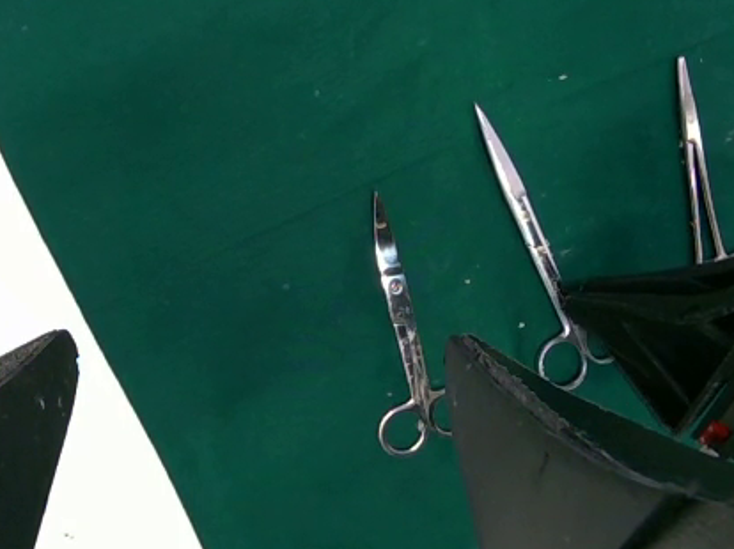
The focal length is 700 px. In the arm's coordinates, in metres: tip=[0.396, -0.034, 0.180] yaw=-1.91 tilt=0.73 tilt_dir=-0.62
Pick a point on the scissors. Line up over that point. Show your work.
Scissors: at (424, 401)
Where the gripper would land: (191, 240)
Offset right in the picture ≈ 0.111 m
Offset up in the picture ≈ -0.084 m
Picture right, in the arm's axes = (cos(yaw), sin(yaw)) = (cos(-1.91), sin(-1.91)) = (-0.333, -0.943)
Picture up, in the arm's axes = (-sin(yaw), cos(yaw)) = (0.943, -0.333)
Move = offset right × picture right + offset up × picture up = 0.111 × (-0.333, -0.943) + (-0.084) × (0.943, -0.333) = (-0.116, -0.077) m
New position = tip + move = (0.396, -0.034) + (-0.116, -0.077) = (0.280, -0.111) m
Length of the move = √((-0.116)² + (-0.077)²) = 0.139 m
Lined up to begin with (within 0.02 m)? 0.139 ≥ 0.02, so no
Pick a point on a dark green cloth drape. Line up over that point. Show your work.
Dark green cloth drape: at (215, 38)
Where the gripper would land: (191, 240)
Offset right in the picture ≈ 0.011 m
Offset up in the picture ≈ 0.083 m
Picture right, in the arm's axes = (cos(yaw), sin(yaw)) = (cos(-1.91), sin(-1.91)) = (-0.333, -0.943)
Picture up, in the arm's axes = (-sin(yaw), cos(yaw)) = (0.943, -0.333)
Move = offset right × picture right + offset up × picture up = 0.011 × (-0.333, -0.943) + 0.083 × (0.943, -0.333) = (0.075, -0.038) m
New position = tip + move = (0.396, -0.034) + (0.075, -0.038) = (0.471, -0.072) m
Length of the move = √(0.075² + (-0.038)²) = 0.084 m
Lined up to begin with (within 0.02 m)? 0.084 ≥ 0.02, so no
